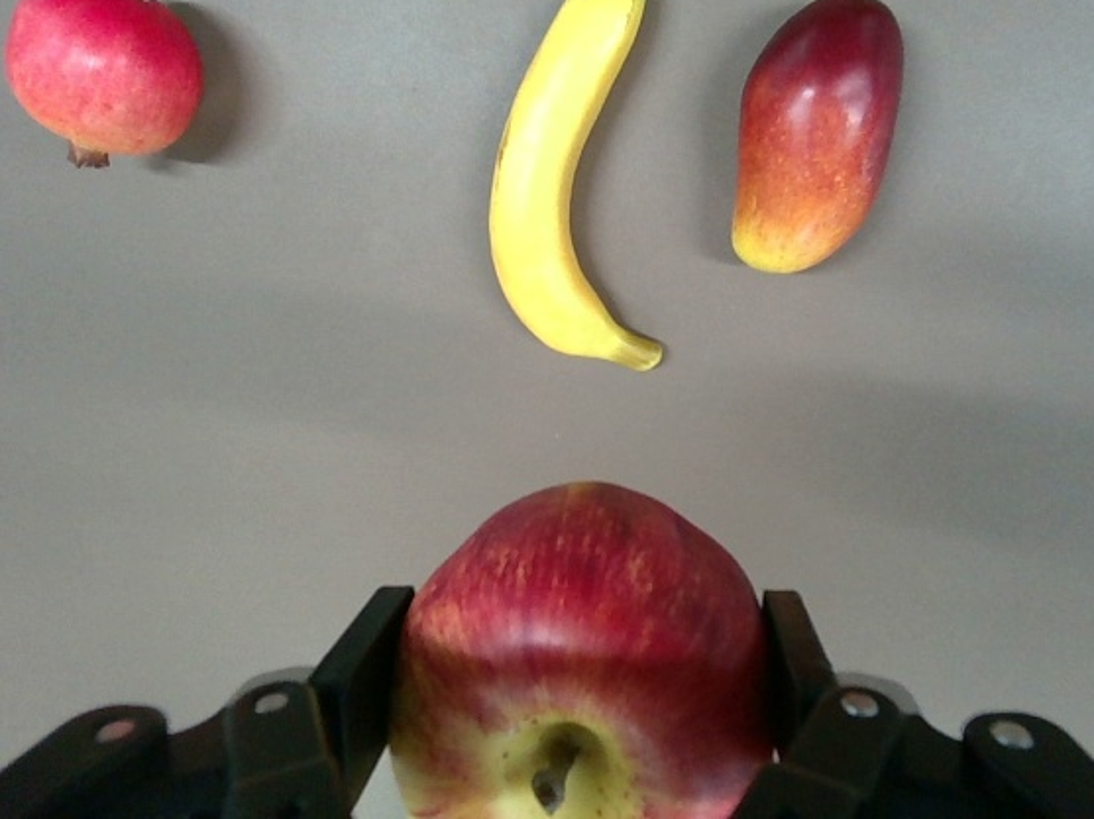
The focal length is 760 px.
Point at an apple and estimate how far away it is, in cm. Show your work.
Location: (582, 656)
Opposite edges: (399, 650), (765, 650)
Size in the image = 765 − 399 = 366 px
Actual size ≈ 6.6 cm
Distance from the camera = focal length × actual size ÷ size in the image = 760 × 6.6 ÷ 366 = 13.7 cm
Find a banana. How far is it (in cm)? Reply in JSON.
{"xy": [586, 44], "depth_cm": 33.4}
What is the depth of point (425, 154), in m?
0.39
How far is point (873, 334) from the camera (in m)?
0.39
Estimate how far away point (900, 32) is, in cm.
34.9
